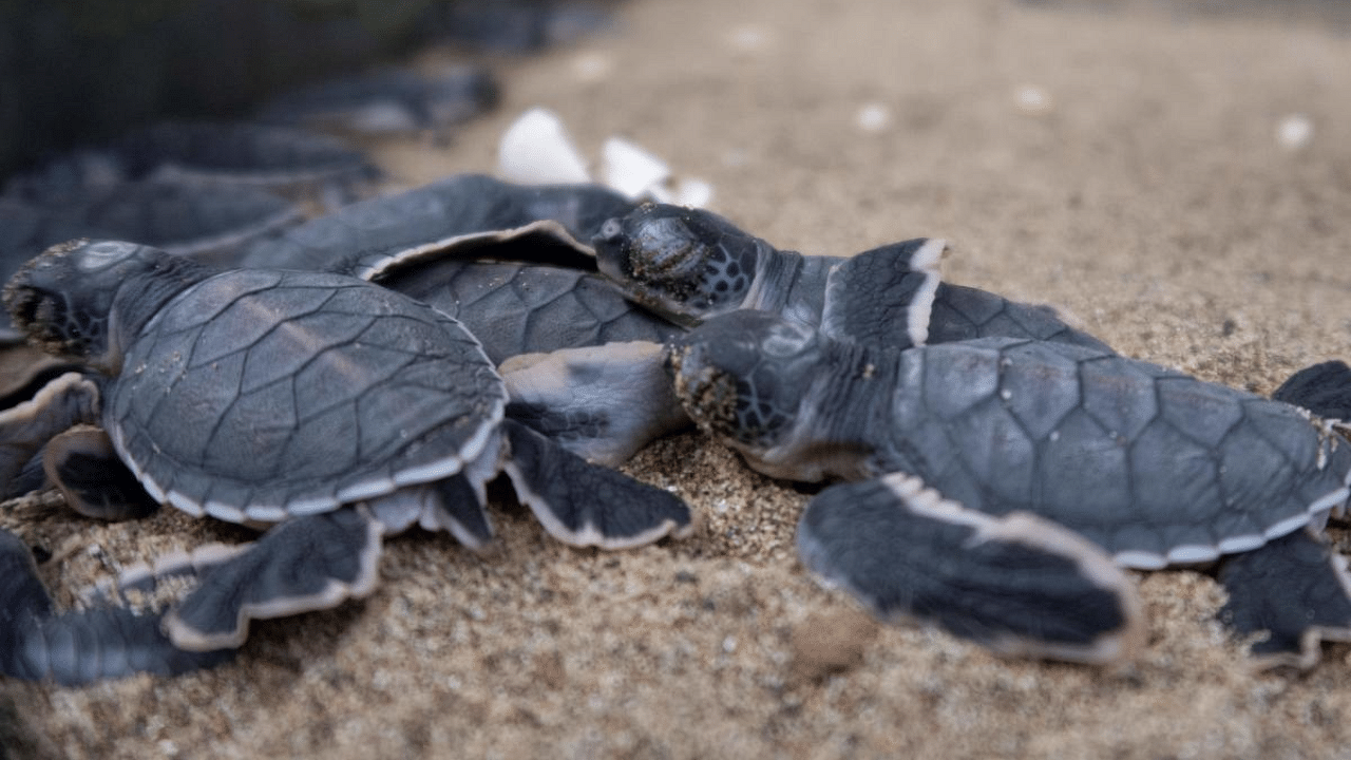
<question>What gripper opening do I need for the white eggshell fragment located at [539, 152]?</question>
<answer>The breadth of the white eggshell fragment located at [539, 152] is about 0.6 inches.</answer>
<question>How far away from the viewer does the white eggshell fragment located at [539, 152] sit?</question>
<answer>Relative to the camera, the white eggshell fragment located at [539, 152] sits at a depth of 7.6 inches.</answer>
